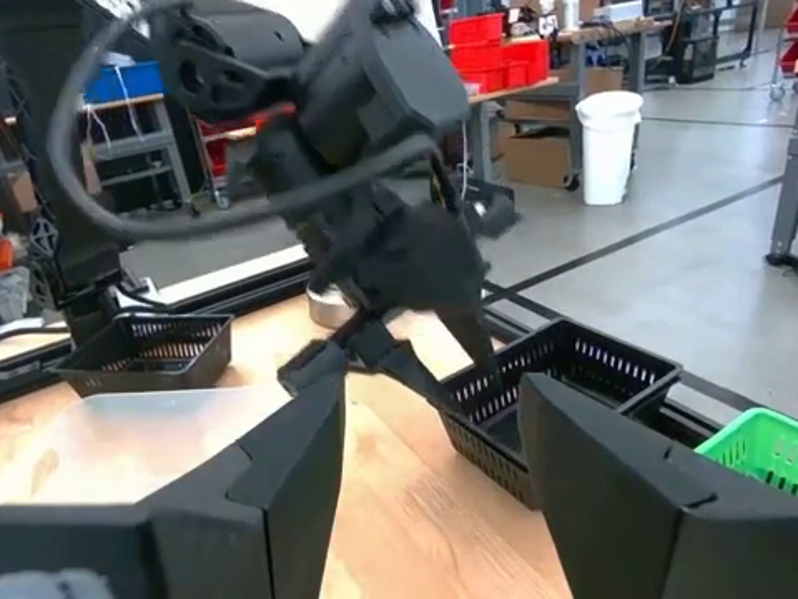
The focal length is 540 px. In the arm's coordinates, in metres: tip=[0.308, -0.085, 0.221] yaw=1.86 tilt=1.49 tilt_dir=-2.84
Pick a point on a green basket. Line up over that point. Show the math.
Green basket: at (768, 448)
Where the gripper would land: below the image
Offset right in the image ≈ 0.204 m
Offset up in the image ≈ 0.171 m
Image right, in the arm's axes = (cos(yaw), sin(yaw)) = (cos(1.86), sin(1.86)) = (-0.285, 0.958)
Image up, in the arm's axes = (-sin(yaw), cos(yaw)) = (-0.958, -0.285)
Move = offset right × image right + offset up × image up = 0.204 × (-0.285, 0.958) + 0.171 × (-0.958, -0.285) = (-0.222, 0.147) m
Goal = tip + move = (0.308, -0.085) + (-0.222, 0.147) = (0.086, 0.062) m
Distance to move = √((-0.222)² + 0.147²) = 0.266 m
Lined up before the move (within 0.02 m)? 0.266 ≥ 0.02, so no
